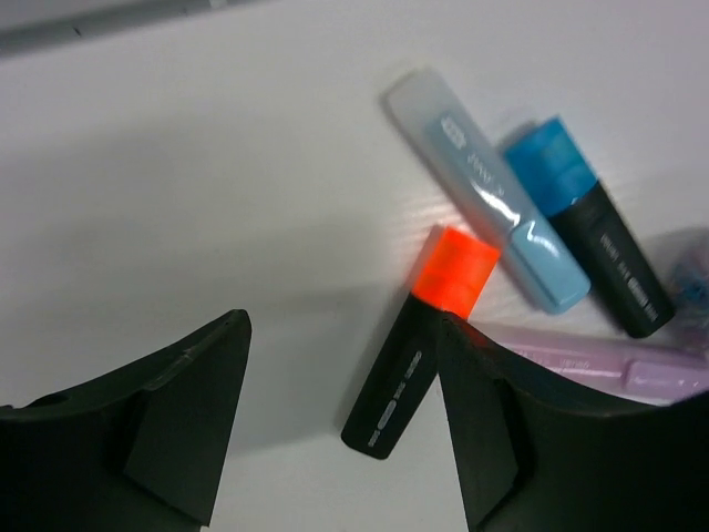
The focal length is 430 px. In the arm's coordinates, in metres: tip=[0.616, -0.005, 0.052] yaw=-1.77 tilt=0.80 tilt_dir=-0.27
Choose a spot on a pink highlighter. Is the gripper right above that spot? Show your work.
Pink highlighter: at (648, 374)
Spot straight below the gripper: (337, 299)
Offset right in the image ≈ 0.143 m
Offset up in the image ≈ -0.036 m
Image right, in the arm's axes = (cos(yaw), sin(yaw)) = (cos(-1.77), sin(-1.77)) = (-0.198, -0.980)
Image up, in the arm's axes = (-sin(yaw), cos(yaw)) = (0.980, -0.198)
Move = offset right × image right + offset up × image up = 0.143 × (-0.198, -0.980) + (-0.036) × (0.980, -0.198) = (-0.064, -0.133) m
New position = tip + move = (0.616, -0.005) + (-0.064, -0.133) = (0.552, -0.138) m
Distance to move = √((-0.064)² + (-0.133)²) = 0.148 m
Lined up (within 0.02 m)? 0.148 ≥ 0.02, so no
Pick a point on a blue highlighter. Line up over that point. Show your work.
Blue highlighter: at (422, 105)
Spot straight below the gripper: (337, 299)
Offset right in the image ≈ 0.038 m
Offset up in the image ≈ 0.084 m
Image right, in the arm's axes = (cos(yaw), sin(yaw)) = (cos(-1.77), sin(-1.77)) = (-0.198, -0.980)
Image up, in the arm's axes = (-sin(yaw), cos(yaw)) = (0.980, -0.198)
Move = offset right × image right + offset up × image up = 0.038 × (-0.198, -0.980) + 0.084 × (0.980, -0.198) = (0.075, -0.054) m
New position = tip + move = (0.616, -0.005) + (0.075, -0.054) = (0.691, -0.059) m
Distance to move = √(0.075² + (-0.054)²) = 0.092 m
Lined up before the move (within 0.02 m)? 0.092 ≥ 0.02, so no
